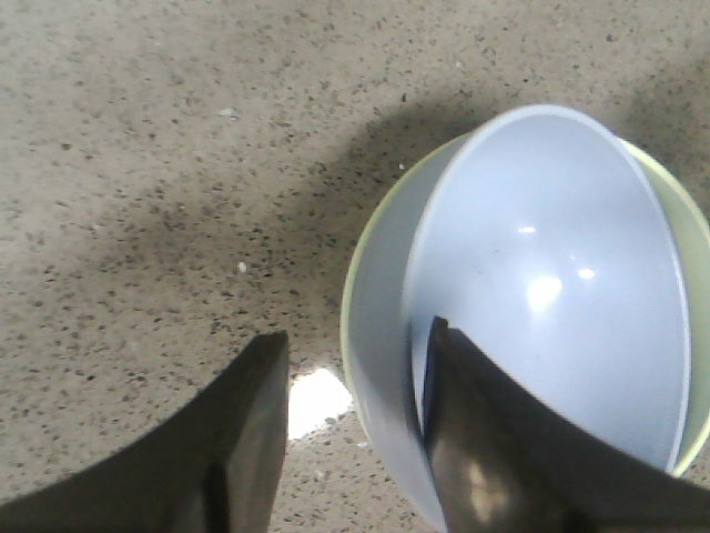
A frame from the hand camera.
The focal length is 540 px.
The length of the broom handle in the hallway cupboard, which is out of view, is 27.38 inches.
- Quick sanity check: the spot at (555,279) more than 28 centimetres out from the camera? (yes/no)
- No.
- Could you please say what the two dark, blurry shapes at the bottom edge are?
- Gripper fingers
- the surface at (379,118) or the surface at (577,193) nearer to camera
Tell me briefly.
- The surface at (577,193).
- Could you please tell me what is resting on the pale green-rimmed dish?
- A glossy whitish oval bowl
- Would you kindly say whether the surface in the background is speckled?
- Yes, the surface is speckled.
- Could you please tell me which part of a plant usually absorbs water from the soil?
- The roots usually absorb water from the soil.
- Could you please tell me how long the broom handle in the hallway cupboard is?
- The broom handle is 27.38 inches long.
